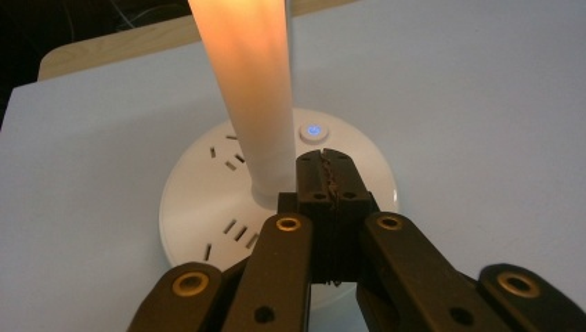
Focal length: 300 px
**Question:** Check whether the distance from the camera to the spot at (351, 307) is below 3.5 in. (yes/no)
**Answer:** no

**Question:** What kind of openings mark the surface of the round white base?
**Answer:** Short, narrow dark slots

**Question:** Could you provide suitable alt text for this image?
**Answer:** A black gripper reaches towards a white device with a glowing stem.

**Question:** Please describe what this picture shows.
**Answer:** A black mechanical gripper is positioned in front of a white device with a round base, an illuminated blue button and an upright stem glowing orange towards the top, on a pale surface.

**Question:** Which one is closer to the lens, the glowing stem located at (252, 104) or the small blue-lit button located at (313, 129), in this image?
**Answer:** glowing stem

